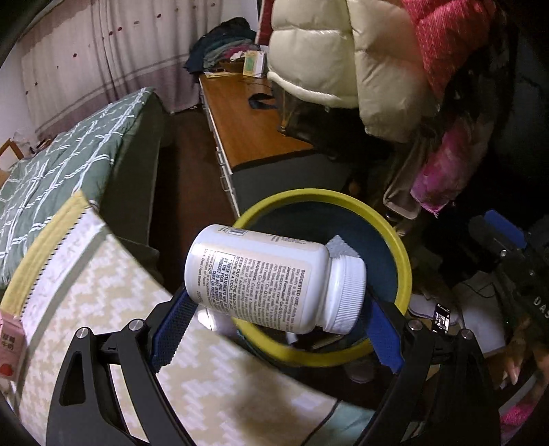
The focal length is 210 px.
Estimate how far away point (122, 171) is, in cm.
71.1
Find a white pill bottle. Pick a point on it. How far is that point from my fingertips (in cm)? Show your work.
Where the fingertips would meet: pixel (271, 280), depth ≈ 13.1 cm
White pill bottle: pixel (284, 284), depth ≈ 8.4 cm
Ahead = object depth - fingertip depth = 8.4 - 13.1 = -4.7 cm
Right of the fingertips ≈ 0.5 cm
Down from the fingertips ≈ -1.1 cm
Straight-line distance = √(ahead² + right² + down²) = √((-4.7)² + 0.5² + (-1.1)²) = 4.9 cm
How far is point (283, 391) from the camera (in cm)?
11.3
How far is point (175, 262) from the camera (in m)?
1.03
